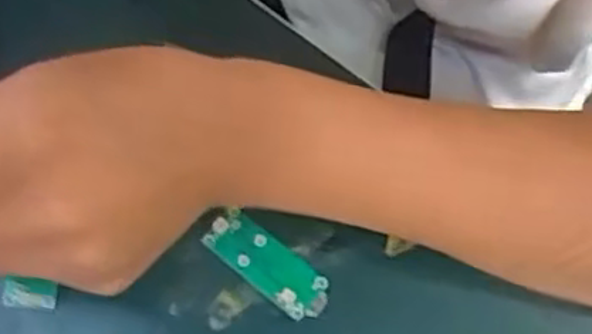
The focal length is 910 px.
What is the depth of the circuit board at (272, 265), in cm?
34.8
